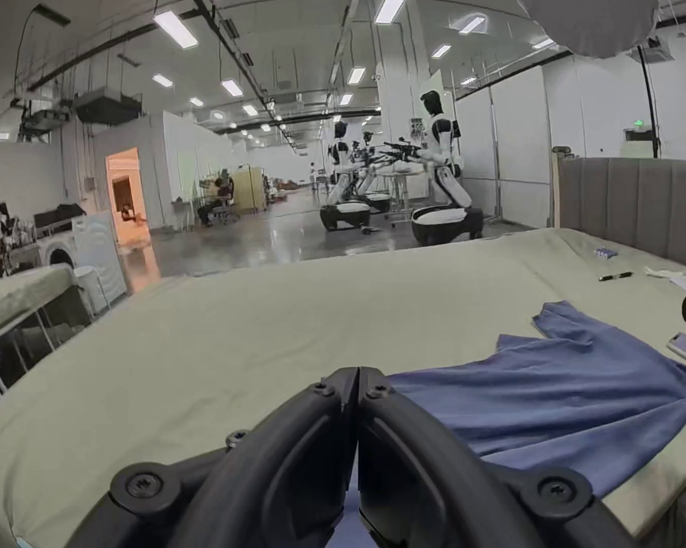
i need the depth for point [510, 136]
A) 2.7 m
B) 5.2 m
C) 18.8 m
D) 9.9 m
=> A)
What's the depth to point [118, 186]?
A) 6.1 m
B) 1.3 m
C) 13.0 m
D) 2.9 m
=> A)
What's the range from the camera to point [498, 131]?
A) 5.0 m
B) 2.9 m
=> B)
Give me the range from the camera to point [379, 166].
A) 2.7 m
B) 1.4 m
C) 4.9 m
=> C)
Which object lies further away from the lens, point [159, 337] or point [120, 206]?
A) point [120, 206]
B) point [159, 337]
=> A)
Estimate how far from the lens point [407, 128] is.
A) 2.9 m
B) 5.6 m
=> B)
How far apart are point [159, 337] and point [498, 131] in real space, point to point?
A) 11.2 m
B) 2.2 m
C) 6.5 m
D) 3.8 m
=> D)
